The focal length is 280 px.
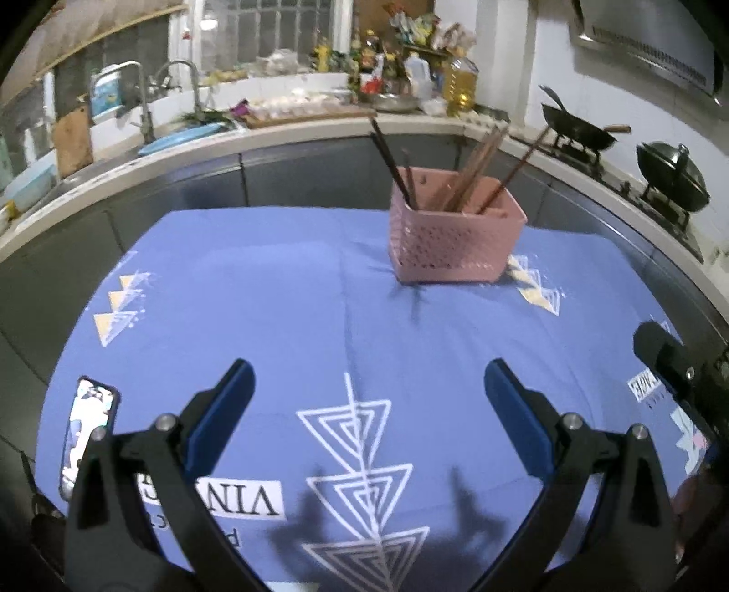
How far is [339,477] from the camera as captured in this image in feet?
0.622

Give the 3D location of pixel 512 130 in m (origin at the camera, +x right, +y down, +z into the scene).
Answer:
(0.548, -0.606, 0.852)

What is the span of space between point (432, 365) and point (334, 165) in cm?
64.4

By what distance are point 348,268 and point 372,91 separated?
1038mm

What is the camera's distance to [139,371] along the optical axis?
0.727 ft

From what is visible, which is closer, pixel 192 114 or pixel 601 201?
pixel 601 201

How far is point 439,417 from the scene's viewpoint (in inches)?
9.17

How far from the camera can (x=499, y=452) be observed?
0.206 meters

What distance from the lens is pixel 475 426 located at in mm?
227

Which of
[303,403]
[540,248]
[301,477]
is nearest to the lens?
[301,477]

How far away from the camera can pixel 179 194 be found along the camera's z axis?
55.0cm

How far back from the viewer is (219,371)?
0.243 m

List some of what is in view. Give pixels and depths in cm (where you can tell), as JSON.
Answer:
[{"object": "pink perforated basket", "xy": [453, 238], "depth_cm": 31.5}, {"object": "blue cloth", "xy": [273, 296], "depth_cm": 32.2}, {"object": "oil jug", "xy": [459, 84], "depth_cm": 91.6}, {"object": "kitchen counter", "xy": [320, 125], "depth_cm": 63.6}, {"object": "phone", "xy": [89, 427]}]

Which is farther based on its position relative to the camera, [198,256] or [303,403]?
[198,256]

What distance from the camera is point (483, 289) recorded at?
14.22 inches

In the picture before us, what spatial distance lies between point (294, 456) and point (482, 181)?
407mm

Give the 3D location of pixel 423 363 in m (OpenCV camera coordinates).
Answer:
(0.055, 0.075, 0.274)

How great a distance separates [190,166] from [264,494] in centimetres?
67.4
